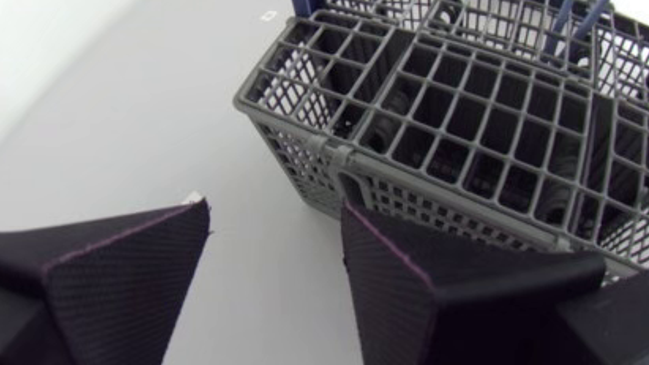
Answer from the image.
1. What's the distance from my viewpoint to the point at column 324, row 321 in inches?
9 inches
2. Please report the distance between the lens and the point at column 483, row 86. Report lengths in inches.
6 inches
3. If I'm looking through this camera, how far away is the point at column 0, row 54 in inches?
13 inches
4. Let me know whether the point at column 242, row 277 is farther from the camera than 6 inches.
yes
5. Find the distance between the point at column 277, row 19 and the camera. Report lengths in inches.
15 inches
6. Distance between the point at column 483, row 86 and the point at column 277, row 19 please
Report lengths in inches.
11 inches
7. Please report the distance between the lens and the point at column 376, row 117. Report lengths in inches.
6 inches
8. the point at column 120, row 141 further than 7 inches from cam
yes
